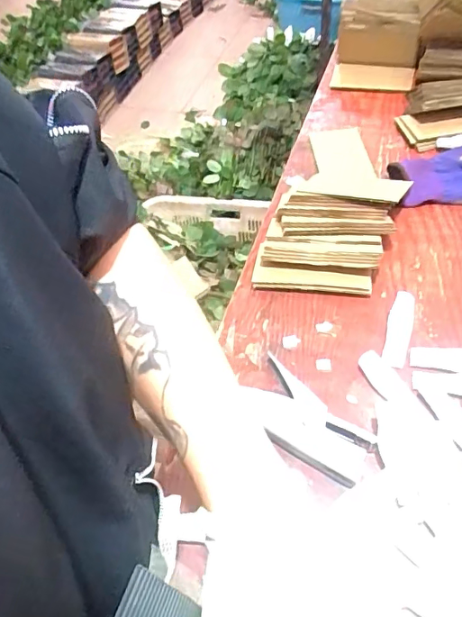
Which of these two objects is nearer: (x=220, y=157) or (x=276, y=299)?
(x=276, y=299)

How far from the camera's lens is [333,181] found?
0.707m

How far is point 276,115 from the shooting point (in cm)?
174.8

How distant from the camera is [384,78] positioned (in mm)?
881

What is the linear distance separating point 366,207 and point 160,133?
6.497 feet

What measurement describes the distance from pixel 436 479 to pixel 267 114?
157.6 centimetres

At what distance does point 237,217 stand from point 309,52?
83.8cm

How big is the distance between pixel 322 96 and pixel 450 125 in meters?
0.250

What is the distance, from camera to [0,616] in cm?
17.5

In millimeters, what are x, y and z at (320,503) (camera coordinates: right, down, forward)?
(78, 169, 438)

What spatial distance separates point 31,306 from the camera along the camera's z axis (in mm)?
218

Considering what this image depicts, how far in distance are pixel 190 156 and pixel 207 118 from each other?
31.1 centimetres

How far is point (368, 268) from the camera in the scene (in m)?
0.588

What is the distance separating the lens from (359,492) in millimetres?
442

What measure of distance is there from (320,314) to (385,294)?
0.273ft

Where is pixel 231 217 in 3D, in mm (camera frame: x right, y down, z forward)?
(1, -276, 1509)

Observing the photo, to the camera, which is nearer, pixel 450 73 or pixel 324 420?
pixel 324 420

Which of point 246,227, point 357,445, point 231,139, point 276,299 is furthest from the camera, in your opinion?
point 231,139

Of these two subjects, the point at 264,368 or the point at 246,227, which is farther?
the point at 246,227

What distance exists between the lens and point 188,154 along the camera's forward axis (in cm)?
218.9

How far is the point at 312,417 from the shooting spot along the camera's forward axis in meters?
0.481

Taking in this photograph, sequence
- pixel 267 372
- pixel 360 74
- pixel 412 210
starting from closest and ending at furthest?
pixel 267 372, pixel 412 210, pixel 360 74

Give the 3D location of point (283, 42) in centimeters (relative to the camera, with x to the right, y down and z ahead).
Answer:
(20.3, -102.7, 189.4)
